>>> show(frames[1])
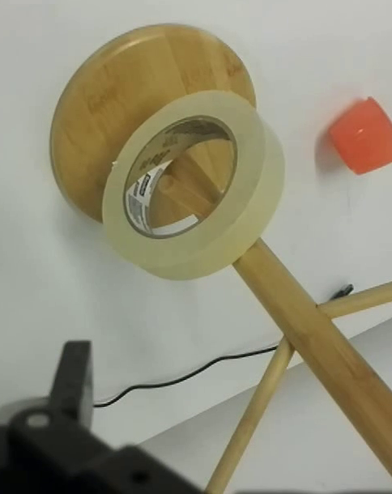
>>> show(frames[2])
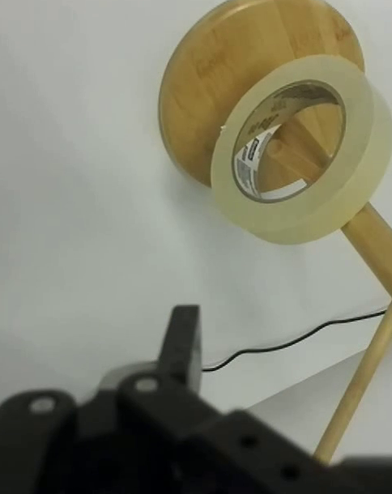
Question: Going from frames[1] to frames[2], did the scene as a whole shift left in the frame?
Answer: no

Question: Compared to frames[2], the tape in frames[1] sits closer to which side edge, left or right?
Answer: left

